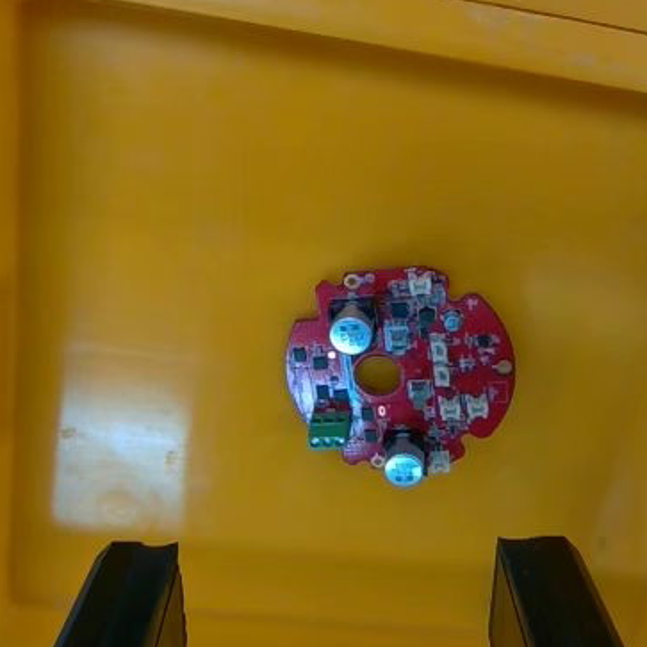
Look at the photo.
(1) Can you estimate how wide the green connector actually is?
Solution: ~1.7 cm
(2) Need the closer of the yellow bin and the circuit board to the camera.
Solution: the yellow bin
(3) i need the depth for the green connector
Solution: ~28.4 cm
